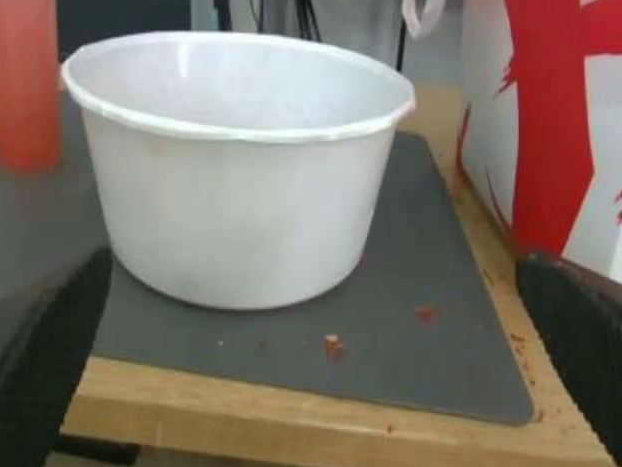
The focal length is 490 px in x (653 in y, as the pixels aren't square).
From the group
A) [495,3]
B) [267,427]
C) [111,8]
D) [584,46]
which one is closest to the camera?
[267,427]

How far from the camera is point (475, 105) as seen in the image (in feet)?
1.381

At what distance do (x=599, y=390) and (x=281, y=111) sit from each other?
36.3cm

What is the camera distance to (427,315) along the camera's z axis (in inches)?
12.34

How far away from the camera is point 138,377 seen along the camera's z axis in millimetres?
240

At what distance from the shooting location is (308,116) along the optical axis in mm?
430

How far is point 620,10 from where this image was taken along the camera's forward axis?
10.28 inches

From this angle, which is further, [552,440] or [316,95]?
[316,95]

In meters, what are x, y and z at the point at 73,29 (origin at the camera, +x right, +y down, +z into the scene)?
(-0.360, -0.232, 0.713)

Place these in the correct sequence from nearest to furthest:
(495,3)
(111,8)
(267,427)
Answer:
1. (267,427)
2. (495,3)
3. (111,8)

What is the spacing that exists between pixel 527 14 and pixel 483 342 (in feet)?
0.546

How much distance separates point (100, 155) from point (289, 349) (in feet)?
0.444

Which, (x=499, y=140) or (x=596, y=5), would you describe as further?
(x=499, y=140)

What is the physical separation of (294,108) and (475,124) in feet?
0.508

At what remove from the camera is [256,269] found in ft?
0.874

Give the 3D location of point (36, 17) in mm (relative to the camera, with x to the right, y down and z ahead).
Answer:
(-221, -131, 377)

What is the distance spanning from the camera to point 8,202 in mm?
369

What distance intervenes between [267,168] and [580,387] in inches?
6.39

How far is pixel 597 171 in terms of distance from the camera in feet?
0.926

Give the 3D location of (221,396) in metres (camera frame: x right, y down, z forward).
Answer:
(-0.045, 0.061, 0.238)

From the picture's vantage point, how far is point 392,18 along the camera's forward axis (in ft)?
9.526

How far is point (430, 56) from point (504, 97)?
272.1 cm

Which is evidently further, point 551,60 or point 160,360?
point 551,60
